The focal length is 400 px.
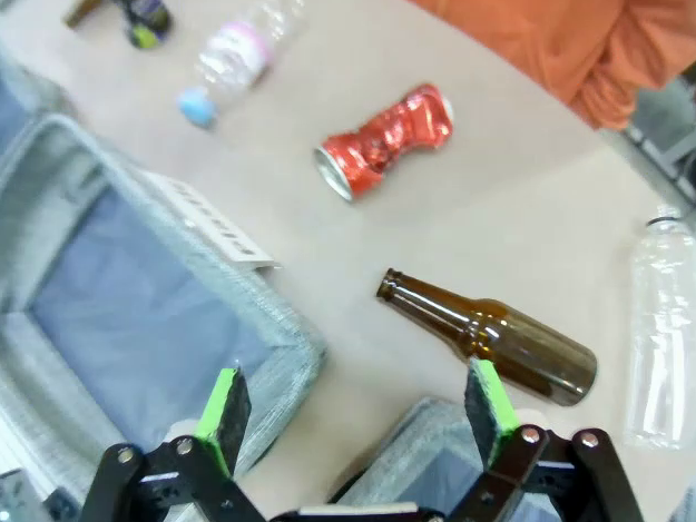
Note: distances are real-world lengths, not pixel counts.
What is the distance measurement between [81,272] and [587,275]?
19.03 inches

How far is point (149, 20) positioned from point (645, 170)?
182.3 cm

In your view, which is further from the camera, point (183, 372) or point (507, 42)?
point (507, 42)

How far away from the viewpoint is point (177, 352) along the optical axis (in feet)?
1.023

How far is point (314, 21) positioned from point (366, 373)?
0.371 meters

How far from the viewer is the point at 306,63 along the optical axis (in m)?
0.381

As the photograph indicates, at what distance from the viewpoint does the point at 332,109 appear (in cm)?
37.0

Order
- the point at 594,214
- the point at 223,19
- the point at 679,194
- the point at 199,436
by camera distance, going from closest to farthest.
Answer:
1. the point at 199,436
2. the point at 594,214
3. the point at 223,19
4. the point at 679,194

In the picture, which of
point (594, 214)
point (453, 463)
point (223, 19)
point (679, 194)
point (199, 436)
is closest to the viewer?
point (199, 436)

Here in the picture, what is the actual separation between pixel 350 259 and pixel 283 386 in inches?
5.49

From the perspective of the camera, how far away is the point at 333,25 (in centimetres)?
39.3

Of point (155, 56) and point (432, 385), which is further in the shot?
point (155, 56)

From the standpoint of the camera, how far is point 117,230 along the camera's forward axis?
33.0 centimetres

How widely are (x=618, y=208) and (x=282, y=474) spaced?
0.420m

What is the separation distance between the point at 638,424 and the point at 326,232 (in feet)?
1.214

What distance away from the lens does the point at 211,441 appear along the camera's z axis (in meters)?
0.099

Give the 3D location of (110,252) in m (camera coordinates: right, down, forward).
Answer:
(-0.218, -0.009, 0.327)

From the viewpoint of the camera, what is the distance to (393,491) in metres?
0.293

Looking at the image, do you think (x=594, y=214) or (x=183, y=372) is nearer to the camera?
(x=183, y=372)

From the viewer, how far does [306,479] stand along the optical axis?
0.301m

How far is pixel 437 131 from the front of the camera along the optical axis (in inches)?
13.22

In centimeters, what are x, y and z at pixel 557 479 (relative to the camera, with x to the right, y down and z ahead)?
(5.8, 5.9, 8.8)

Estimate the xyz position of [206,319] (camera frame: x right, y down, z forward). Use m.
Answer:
(-0.117, 0.048, 0.316)
